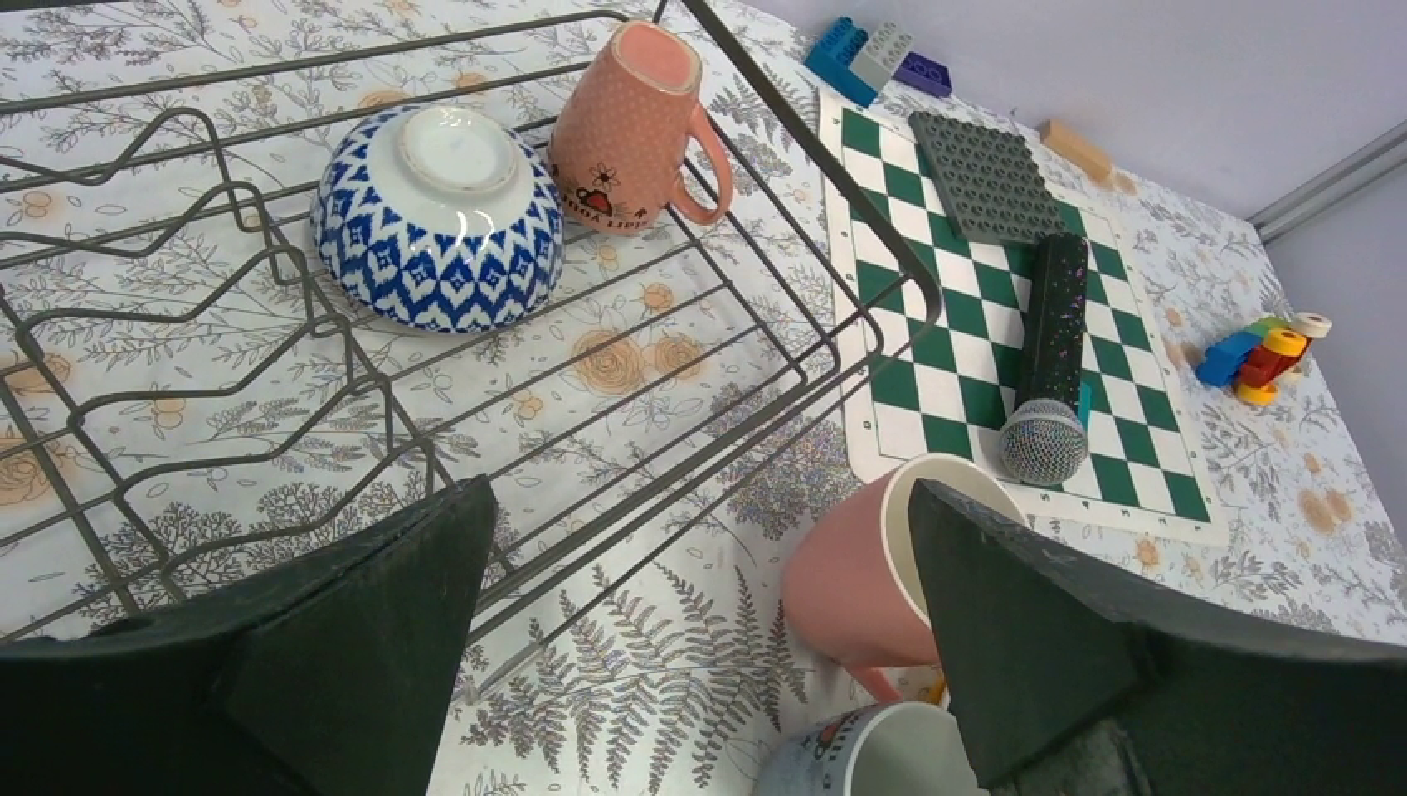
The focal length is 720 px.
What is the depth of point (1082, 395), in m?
0.528
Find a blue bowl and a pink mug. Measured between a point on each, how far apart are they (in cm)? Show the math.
Blue bowl: at (440, 216), depth: about 29.4 cm
Pink mug: at (639, 125), depth: about 32.9 cm
Difference in the image plane: about 9.4 cm
Depth difference = 32.9 - 29.4 = 3.5 cm
Distance = sqrt(difference in the image plane^2 + depth difference^2) = sqrt(9.4^2 + 3.5^2) = 10.0 cm
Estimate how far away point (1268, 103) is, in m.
0.670
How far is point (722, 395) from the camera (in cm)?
39.9
